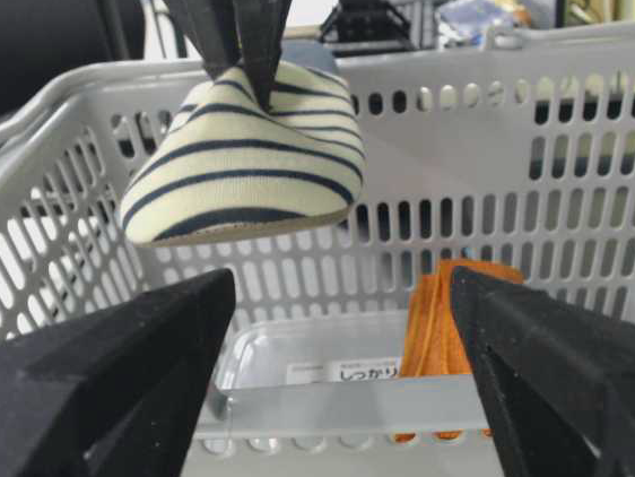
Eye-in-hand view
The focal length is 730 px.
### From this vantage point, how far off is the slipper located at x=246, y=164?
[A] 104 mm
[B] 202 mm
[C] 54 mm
B

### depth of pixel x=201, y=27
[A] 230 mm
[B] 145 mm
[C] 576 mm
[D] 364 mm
A

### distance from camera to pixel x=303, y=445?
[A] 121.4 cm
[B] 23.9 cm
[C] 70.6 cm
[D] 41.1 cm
B

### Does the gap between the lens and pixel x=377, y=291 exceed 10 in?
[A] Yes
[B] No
A

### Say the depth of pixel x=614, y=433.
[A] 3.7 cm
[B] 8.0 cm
B

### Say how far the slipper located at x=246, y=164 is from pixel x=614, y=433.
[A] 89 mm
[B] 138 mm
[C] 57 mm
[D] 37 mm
B

